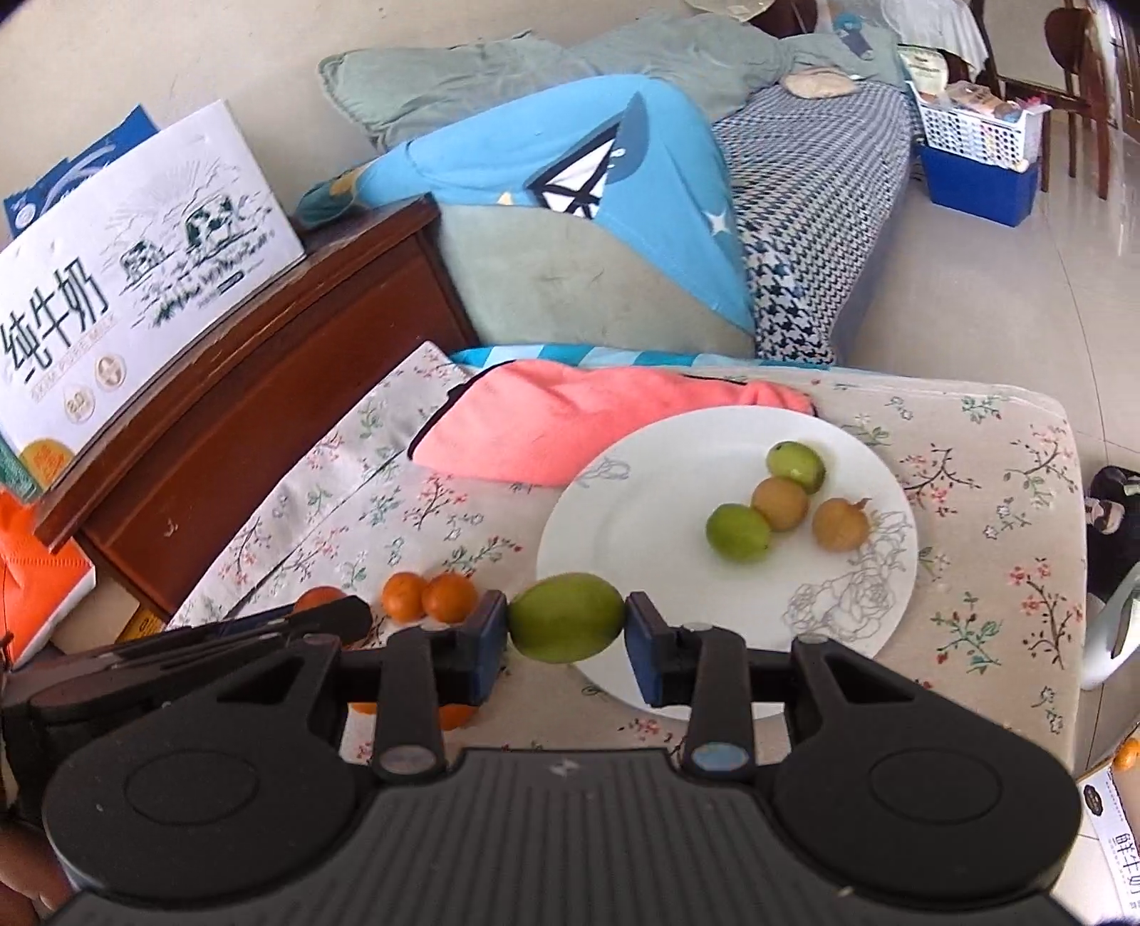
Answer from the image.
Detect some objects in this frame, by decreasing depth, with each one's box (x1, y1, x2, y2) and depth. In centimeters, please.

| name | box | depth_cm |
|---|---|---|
| grey pillow | [318, 35, 597, 150] | 62.6 |
| pink cloth | [410, 360, 814, 487] | 37.7 |
| brown wooden cabinet | [36, 197, 477, 616] | 35.9 |
| blue blanket | [296, 76, 754, 332] | 33.5 |
| white plate | [537, 407, 918, 719] | 30.8 |
| small orange fruit | [380, 572, 428, 623] | 30.4 |
| small orange fruit | [423, 572, 479, 624] | 29.0 |
| brown round fruit | [751, 477, 810, 532] | 25.5 |
| small orange fruit | [439, 704, 478, 732] | 23.9 |
| brown round fruit | [812, 498, 871, 553] | 23.4 |

